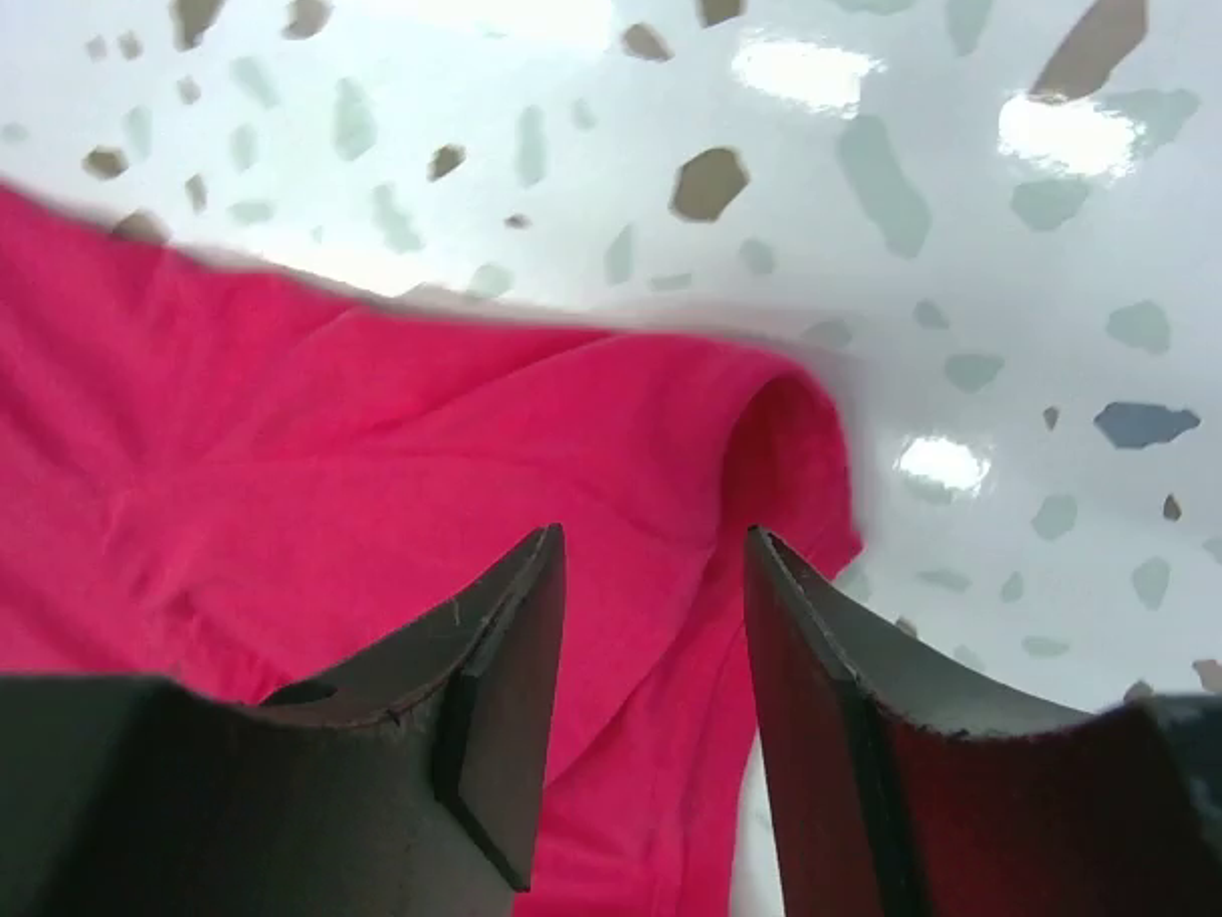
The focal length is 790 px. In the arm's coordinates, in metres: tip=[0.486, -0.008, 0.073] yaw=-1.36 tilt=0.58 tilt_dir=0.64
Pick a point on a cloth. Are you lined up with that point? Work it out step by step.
Cloth: at (256, 465)
Spot straight below the gripper: (703, 459)
Offset right in the picture ≈ -0.139 m
Offset up in the picture ≈ -0.019 m
Picture right, in the arm's axes = (cos(yaw), sin(yaw)) = (cos(-1.36), sin(-1.36)) = (0.209, -0.978)
Picture up, in the arm's axes = (-sin(yaw), cos(yaw)) = (0.978, 0.209)
Move = offset right * picture right + offset up * picture up = -0.139 * (0.209, -0.978) + (-0.019) * (0.978, 0.209) = (-0.048, 0.132) m
New position = tip + move = (0.486, -0.008) + (-0.048, 0.132) = (0.438, 0.124) m
Length of the move = sqrt((-0.048)^2 + 0.132^2) = 0.140 m
Lined up (within 0.02 m)? 0.140 >= 0.02, so no
